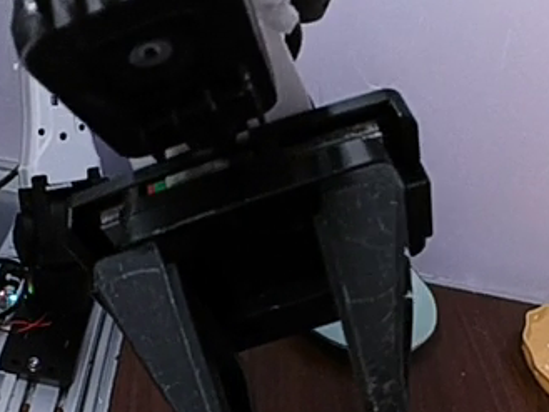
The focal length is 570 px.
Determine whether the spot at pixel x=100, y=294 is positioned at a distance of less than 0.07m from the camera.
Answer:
no
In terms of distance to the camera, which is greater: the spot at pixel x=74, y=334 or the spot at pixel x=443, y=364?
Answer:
Depth comparison of the spot at pixel x=74, y=334 and the spot at pixel x=443, y=364: the farther is the spot at pixel x=443, y=364.
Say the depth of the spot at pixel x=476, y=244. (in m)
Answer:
The depth at the spot at pixel x=476, y=244 is 0.772m.
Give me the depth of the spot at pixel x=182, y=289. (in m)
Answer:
Seen from the camera, the spot at pixel x=182, y=289 lies at a depth of 0.128m.
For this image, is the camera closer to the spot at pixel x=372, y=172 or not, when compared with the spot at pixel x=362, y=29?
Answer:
yes
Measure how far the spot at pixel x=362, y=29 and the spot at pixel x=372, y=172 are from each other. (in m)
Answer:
The distance of the spot at pixel x=362, y=29 from the spot at pixel x=372, y=172 is about 0.516m.
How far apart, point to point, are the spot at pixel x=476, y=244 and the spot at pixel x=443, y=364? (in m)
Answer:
Straight-line distance, the spot at pixel x=476, y=244 to the spot at pixel x=443, y=364: 0.236m.
